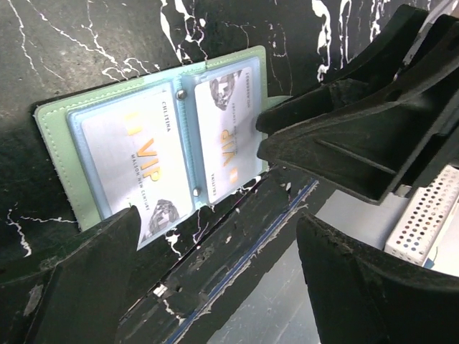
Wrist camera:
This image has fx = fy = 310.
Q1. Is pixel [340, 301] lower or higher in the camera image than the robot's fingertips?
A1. lower

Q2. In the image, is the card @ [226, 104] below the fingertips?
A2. no

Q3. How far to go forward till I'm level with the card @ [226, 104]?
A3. 8.5 centimeters

